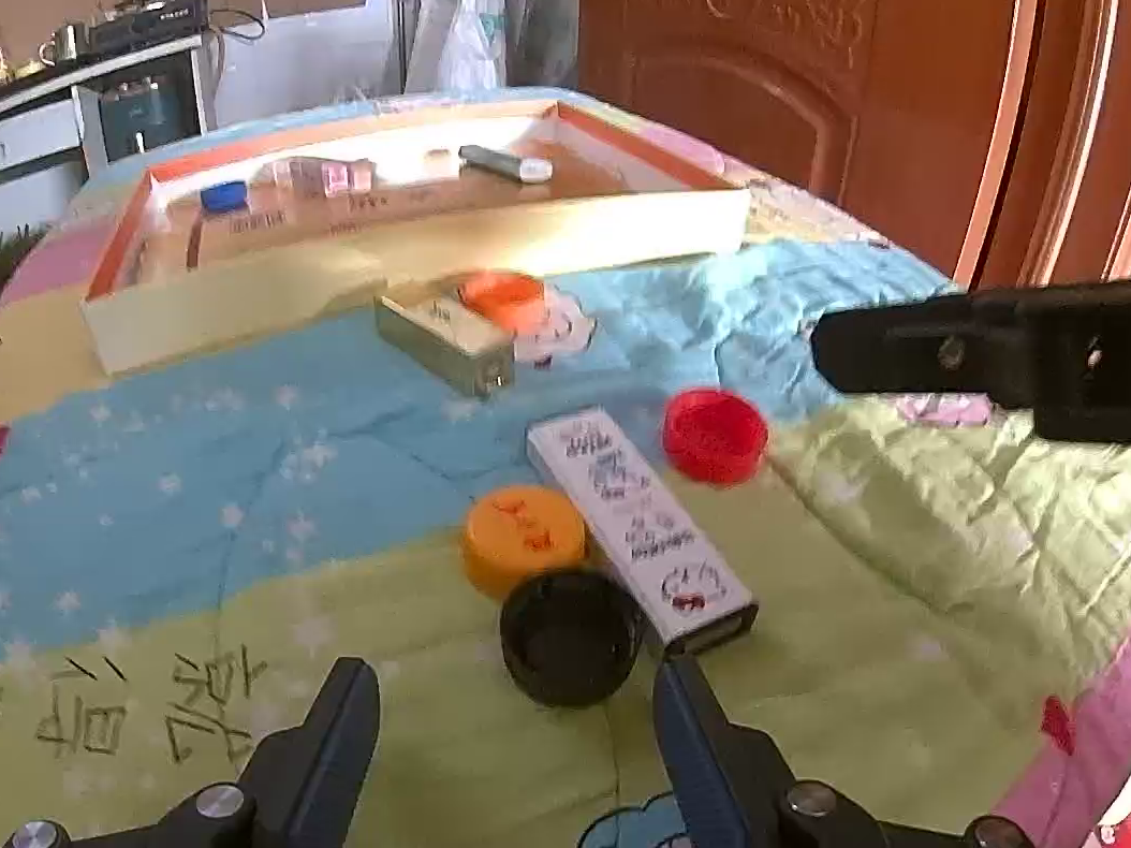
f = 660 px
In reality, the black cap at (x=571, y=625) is 3 centimetres wide.
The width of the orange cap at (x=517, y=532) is 3 centimetres.
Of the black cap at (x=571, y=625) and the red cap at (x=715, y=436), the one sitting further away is the red cap.
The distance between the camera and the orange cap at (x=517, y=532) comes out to 15 centimetres.
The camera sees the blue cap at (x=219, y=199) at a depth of 34 centimetres.
